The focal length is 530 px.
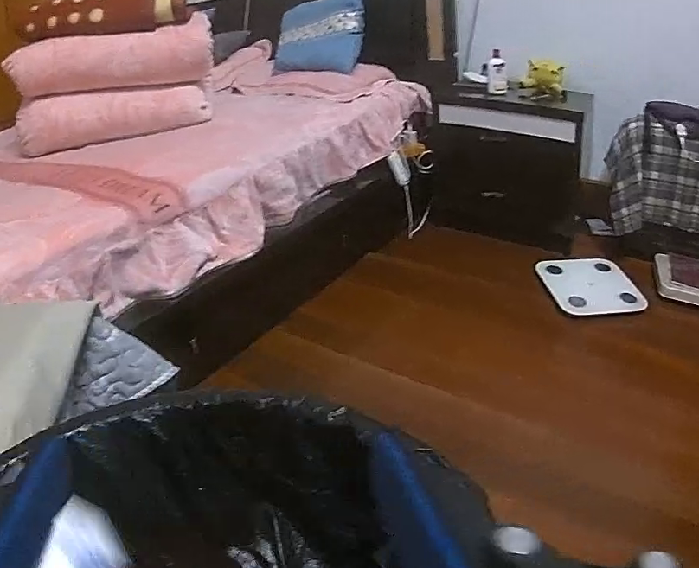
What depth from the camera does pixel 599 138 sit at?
5.648 ft

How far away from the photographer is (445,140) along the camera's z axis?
5.549ft

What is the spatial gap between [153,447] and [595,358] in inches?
44.22

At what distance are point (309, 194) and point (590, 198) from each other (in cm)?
108.0

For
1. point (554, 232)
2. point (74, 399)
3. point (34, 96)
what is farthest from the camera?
point (554, 232)

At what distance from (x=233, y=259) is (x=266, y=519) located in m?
0.805

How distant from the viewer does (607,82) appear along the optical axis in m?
1.620

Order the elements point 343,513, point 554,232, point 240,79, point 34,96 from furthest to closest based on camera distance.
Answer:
point 240,79 > point 554,232 > point 34,96 > point 343,513

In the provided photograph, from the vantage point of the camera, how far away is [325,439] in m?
0.322

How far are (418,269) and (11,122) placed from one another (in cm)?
297.6

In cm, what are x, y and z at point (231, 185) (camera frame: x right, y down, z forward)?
(-25.1, -21.5, 111.8)

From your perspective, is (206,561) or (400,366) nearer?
(206,561)

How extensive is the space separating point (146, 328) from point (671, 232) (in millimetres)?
1555

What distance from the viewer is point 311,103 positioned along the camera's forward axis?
1.596 metres

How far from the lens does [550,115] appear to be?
146.1 centimetres

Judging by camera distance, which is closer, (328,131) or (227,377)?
(227,377)

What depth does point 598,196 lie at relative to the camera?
176.2 cm

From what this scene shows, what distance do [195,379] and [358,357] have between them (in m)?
0.375

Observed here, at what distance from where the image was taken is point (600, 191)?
5.733ft

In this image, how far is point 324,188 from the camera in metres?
1.411

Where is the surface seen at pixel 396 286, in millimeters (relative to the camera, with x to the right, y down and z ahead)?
(134, 7, 1505)

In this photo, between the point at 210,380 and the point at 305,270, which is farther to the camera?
the point at 305,270

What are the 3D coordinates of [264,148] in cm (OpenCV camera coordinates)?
(-19.6, -32.6, 123.6)
